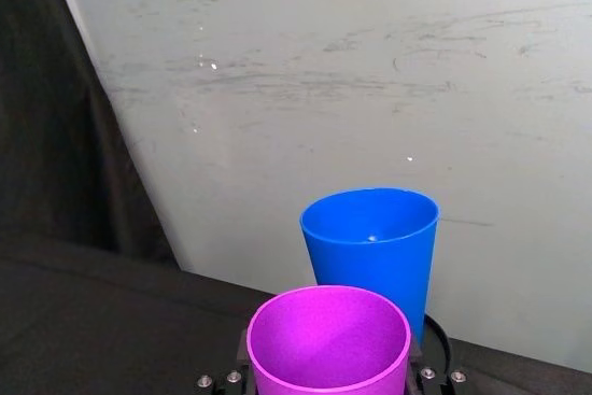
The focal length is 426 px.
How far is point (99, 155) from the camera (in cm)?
82.9
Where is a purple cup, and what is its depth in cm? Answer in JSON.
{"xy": [328, 374], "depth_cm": 16.2}
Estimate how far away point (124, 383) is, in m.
0.36
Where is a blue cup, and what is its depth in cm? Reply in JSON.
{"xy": [369, 247], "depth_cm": 18.0}
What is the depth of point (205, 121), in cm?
76.3
